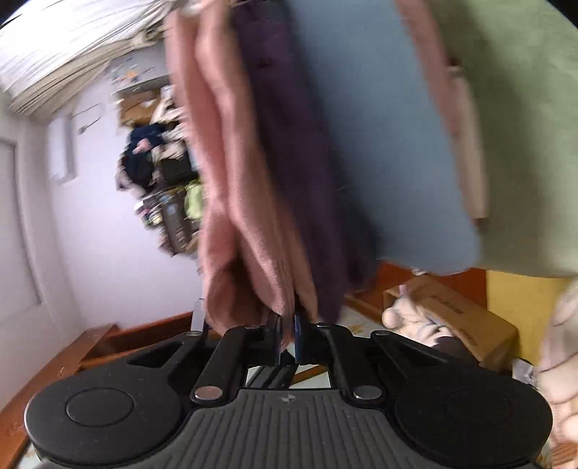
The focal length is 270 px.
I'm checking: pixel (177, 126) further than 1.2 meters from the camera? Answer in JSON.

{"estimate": true}

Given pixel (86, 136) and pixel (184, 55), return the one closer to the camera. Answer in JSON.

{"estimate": "pixel (184, 55)"}

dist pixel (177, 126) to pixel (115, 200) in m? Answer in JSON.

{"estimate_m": 1.06}

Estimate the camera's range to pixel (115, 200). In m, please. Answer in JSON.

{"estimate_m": 2.27}

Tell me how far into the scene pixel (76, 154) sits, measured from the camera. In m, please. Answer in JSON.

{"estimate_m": 2.08}

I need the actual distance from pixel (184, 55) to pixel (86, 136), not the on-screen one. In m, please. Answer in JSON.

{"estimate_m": 3.06}

